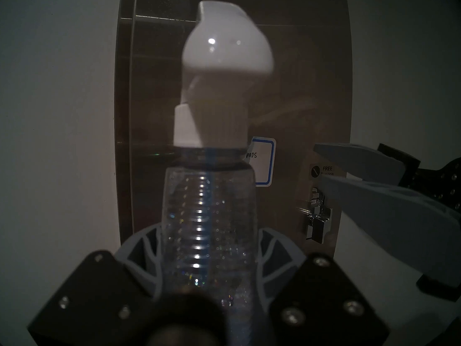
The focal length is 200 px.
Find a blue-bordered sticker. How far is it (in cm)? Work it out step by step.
Pixel: (265, 160)
Edges: (257, 186), (262, 137)
Size in the image = √((262 − 257)² + (186 − 137)²) = 49 px
Real size ≈ 5.9 cm
Distance = focal length × real size / size in the image = 200 × 5.9 / 49 = 24.1 cm
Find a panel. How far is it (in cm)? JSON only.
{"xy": [306, 74], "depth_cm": 24.3}
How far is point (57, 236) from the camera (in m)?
0.219
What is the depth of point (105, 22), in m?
0.205
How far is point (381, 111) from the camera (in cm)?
39.2
